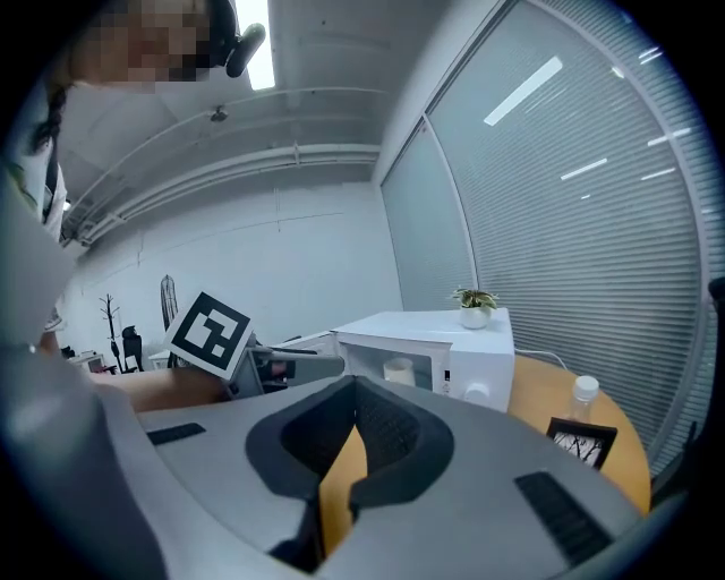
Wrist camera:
* **measured depth of pixel (357, 173):** 2.26 m
* **pixel (295, 407) camera distance:** 0.07 m
* **direct distance pixel (312, 229)–pixel (356, 206):** 0.69 m
* **which farther pixel (438, 141) or pixel (315, 176):** pixel (315, 176)
* **pixel (312, 229) z-depth:** 2.07 m
* **measured distance pixel (315, 176) to pixel (357, 173):** 0.62 m
* **camera-to-pixel (356, 206) distance:** 2.21 m
* **sensor-to-pixel (201, 303) distance:** 0.11 m
